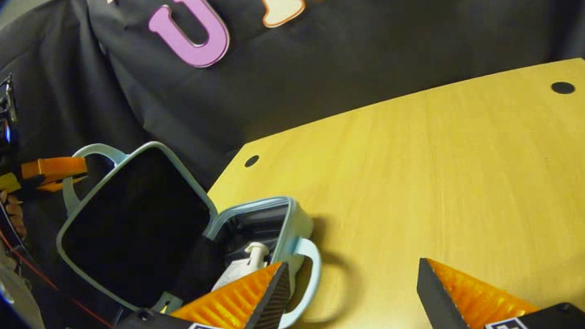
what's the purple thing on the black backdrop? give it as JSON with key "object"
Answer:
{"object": "letter U"}
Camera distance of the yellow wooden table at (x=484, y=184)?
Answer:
12 inches
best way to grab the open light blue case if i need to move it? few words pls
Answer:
By its handle, after closing the lid
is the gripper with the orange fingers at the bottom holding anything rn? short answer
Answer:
Nothing, the fingers are open and empty
